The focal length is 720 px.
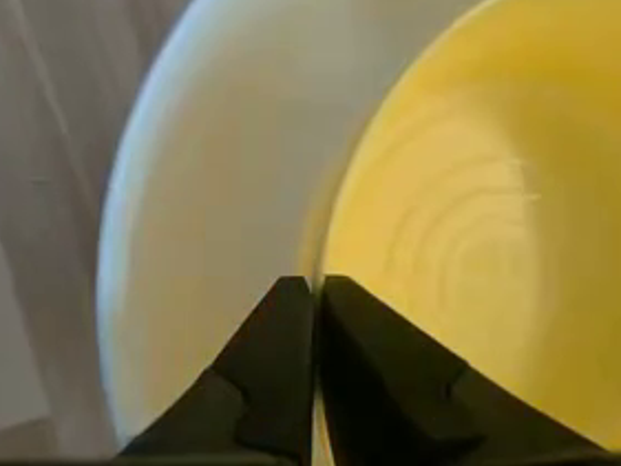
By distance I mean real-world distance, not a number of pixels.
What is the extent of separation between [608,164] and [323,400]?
0.10 meters

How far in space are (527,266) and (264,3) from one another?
3.34 inches

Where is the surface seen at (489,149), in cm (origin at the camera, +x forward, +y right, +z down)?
(15.4, 3.7, -1.8)

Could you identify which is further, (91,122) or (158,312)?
(91,122)

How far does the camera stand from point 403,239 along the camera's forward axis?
0.497 feet

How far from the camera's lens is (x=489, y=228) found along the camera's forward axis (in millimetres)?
158

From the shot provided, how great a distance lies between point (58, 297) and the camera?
6.57 inches

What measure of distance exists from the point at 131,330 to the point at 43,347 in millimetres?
66

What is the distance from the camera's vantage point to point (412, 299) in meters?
0.15

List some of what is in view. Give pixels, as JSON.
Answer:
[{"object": "white bowl", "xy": [264, 69]}]

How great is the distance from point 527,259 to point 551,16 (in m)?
0.05

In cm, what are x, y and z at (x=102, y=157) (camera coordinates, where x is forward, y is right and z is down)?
(16.7, -4.9, -1.8)

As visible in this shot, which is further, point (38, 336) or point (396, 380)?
point (38, 336)

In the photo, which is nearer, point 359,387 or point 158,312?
point 359,387

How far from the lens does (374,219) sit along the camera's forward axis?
14.6 cm

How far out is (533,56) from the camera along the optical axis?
142mm

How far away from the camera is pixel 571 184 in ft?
0.52

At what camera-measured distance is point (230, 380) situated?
2.85 inches
